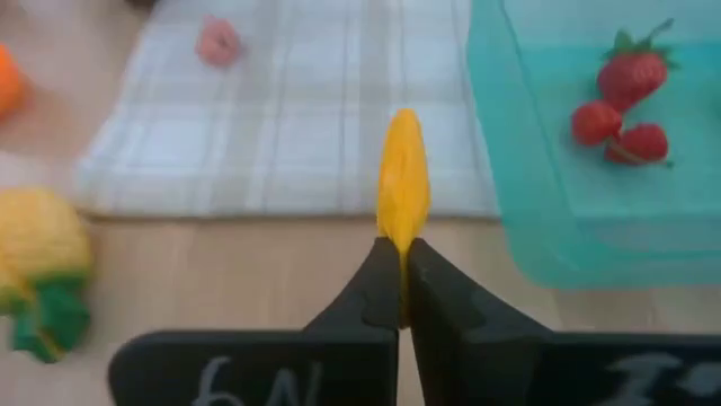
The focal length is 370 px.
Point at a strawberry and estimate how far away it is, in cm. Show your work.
Position in the image: (634, 72)
Edges: (616, 37), (662, 83)
Size in the image = √((662 - 616)² + (83 - 37)²) = 65 px
Physical size ≈ 3.7 cm
Distance = focal length · physical size / size in the image = 370 · 3.7 / 65 = 21.1 cm
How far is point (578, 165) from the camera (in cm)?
21.2
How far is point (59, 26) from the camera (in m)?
0.269
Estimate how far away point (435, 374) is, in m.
0.071
